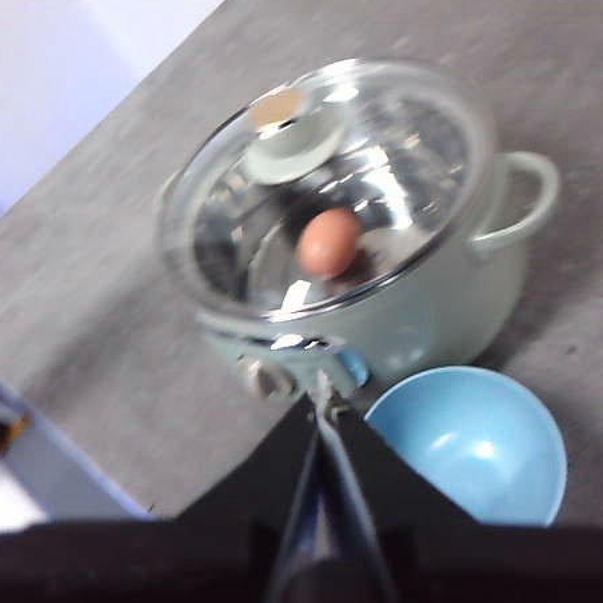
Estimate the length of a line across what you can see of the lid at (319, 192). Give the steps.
Actual size ≈ 22.6 cm
Edges: (182, 285), (469, 93)
Size in pixels = √((469 − 182)² + (285 − 93)²) = 345 px
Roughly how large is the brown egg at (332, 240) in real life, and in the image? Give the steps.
Actual size ≈ 5.5 cm
Edges: (304, 269), (356, 217)
Size in pixels = √((356 − 304)² + (269 − 217)²) = 74 px
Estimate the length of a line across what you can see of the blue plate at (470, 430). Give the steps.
Actual size ≈ 11.0 cm
Edges: (408, 377), (559, 503)
Size in pixels = √((559 − 408)² + (503 − 377)²) = 197 px
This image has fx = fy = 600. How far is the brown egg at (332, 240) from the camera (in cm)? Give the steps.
Depth = focal length × actual size / size in pixels = 600 × 5.5 / 74 = 44.6 cm
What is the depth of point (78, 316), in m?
0.640
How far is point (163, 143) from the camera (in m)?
0.803
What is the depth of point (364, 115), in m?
0.462
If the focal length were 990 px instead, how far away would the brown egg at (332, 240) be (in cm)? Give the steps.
Depth = focal length × actual size / size in pixels = 990 × 5.5 / 74 = 73.6 cm
